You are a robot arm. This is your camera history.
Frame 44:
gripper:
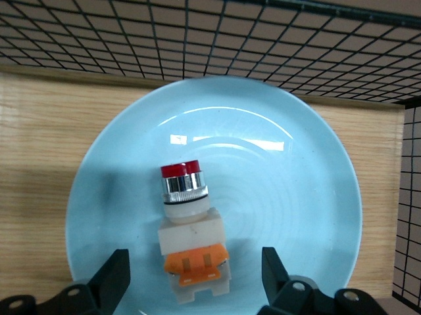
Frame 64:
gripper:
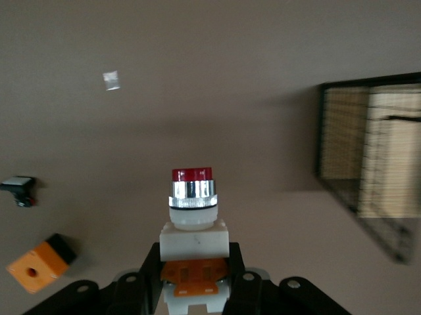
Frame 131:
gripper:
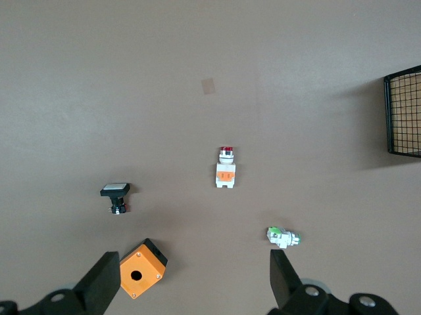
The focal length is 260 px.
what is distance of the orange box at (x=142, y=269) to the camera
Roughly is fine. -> 489 millimeters
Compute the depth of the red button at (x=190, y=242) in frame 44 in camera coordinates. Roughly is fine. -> 146 millimeters
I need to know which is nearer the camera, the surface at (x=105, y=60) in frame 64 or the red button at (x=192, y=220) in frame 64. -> the red button at (x=192, y=220) in frame 64
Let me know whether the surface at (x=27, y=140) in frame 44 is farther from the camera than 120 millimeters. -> yes
